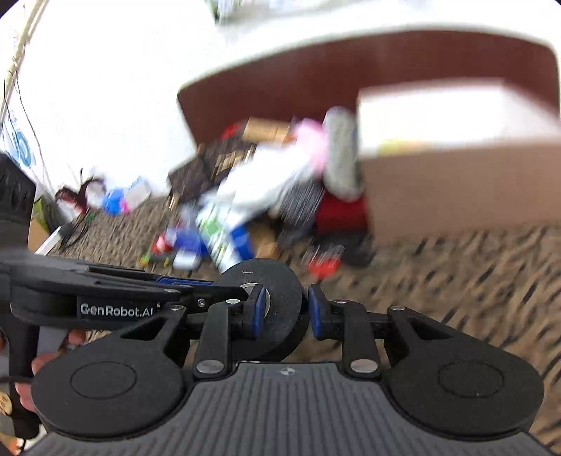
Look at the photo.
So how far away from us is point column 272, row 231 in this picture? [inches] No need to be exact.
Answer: about 13 in
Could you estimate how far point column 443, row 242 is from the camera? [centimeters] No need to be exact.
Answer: about 26 cm
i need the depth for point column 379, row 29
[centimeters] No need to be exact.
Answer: about 35 cm
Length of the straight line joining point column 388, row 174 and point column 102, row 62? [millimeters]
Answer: about 787 mm
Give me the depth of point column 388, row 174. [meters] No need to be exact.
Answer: about 0.24 m
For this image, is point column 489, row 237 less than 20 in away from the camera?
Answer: yes
